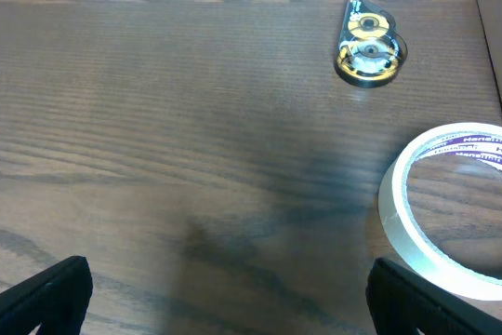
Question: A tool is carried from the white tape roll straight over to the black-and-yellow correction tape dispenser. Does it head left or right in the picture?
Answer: Left.

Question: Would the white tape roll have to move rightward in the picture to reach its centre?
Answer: No.

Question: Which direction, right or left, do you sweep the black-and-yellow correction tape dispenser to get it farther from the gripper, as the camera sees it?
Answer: Right.

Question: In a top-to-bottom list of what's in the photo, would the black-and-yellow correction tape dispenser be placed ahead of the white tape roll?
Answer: Yes.

